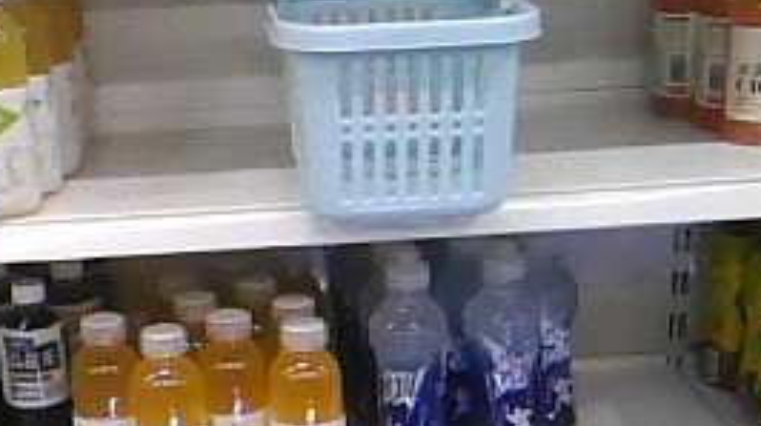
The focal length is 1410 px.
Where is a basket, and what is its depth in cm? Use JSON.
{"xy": [401, 70], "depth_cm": 96.5}
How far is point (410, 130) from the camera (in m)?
0.980
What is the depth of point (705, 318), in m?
1.421
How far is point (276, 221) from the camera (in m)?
1.036
